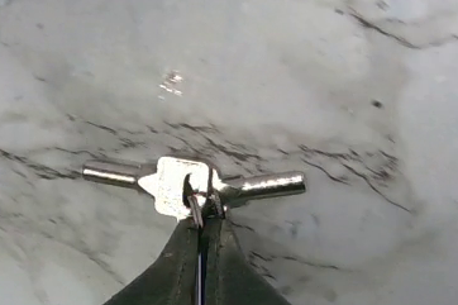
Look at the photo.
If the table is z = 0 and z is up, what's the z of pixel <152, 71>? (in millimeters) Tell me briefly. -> It's 0 mm up.
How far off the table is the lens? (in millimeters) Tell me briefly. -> It's 136 mm up.
